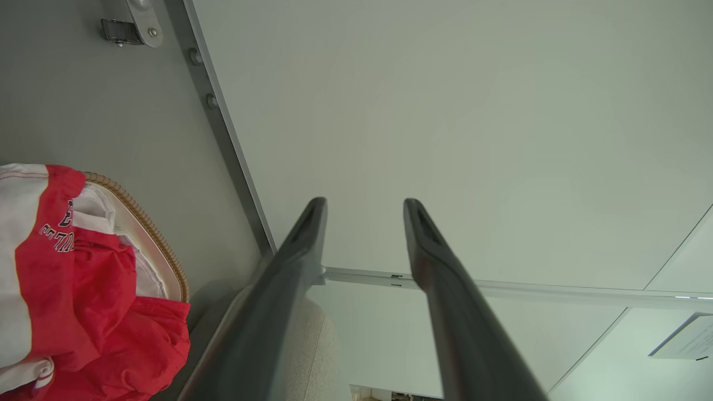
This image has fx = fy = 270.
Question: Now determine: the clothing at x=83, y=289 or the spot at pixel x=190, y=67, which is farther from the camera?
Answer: The spot at pixel x=190, y=67.

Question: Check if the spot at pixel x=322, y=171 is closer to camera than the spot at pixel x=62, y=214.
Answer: No.

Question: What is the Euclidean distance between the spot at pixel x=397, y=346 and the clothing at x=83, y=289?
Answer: Roughly 44.3in.

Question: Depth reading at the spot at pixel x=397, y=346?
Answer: Roughly 45.8in.

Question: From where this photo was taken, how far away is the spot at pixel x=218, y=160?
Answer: Roughly 28.3in.

